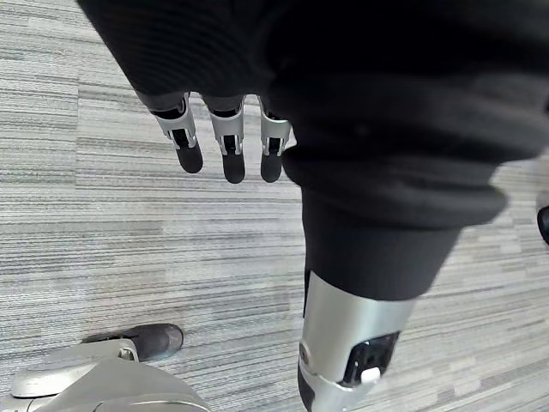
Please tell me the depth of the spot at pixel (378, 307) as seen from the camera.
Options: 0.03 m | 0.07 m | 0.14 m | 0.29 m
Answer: 0.07 m
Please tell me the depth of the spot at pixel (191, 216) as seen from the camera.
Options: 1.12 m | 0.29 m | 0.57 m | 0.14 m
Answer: 0.57 m
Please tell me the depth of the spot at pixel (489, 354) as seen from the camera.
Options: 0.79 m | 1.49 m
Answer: 0.79 m
